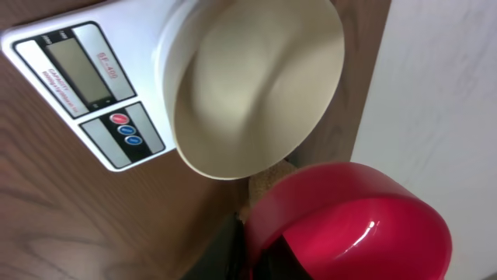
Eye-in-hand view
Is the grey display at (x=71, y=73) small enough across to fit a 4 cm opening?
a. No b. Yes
b
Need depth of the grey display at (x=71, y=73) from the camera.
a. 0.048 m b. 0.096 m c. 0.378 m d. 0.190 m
d
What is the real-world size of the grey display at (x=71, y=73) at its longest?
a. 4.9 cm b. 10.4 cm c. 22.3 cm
a
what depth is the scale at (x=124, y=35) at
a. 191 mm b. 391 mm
a
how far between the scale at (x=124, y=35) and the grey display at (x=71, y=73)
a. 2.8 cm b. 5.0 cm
b
